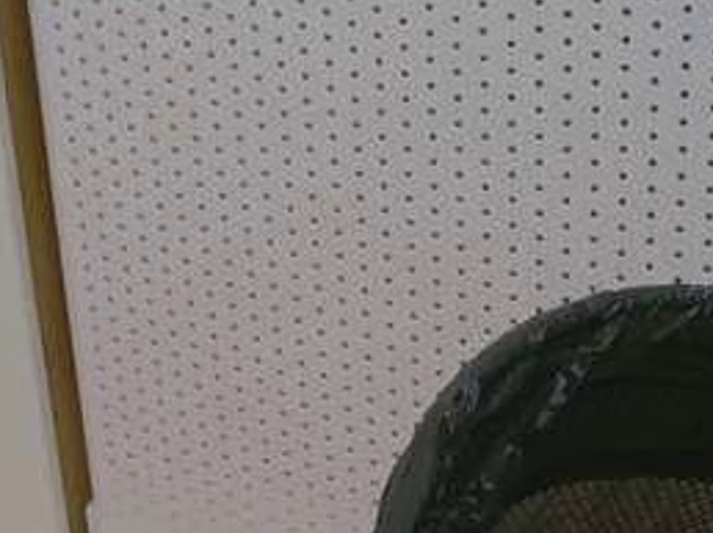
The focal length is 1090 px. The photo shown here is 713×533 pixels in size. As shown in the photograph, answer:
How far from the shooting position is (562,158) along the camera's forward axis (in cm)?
69.4

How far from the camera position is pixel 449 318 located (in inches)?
29.32

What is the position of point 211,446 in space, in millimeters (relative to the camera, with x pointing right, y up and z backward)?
(-113, -140, -836)

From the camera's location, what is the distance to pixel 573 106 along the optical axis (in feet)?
2.246

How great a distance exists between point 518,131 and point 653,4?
109 mm

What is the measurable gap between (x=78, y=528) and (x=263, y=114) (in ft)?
1.291

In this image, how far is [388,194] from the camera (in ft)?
2.423

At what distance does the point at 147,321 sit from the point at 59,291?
0.275ft

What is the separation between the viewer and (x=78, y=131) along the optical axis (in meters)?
0.808

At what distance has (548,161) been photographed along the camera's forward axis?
69.7 centimetres

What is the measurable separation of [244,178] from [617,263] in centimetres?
26.3

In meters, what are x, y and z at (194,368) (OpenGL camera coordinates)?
(-0.124, -0.079, -0.824)

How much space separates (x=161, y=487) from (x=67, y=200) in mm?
238

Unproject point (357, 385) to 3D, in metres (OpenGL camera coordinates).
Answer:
(0.000, -0.086, -0.781)

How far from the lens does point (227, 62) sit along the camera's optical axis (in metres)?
0.755

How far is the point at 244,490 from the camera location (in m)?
0.835

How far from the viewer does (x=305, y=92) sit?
0.742m

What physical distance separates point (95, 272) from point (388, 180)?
0.818ft
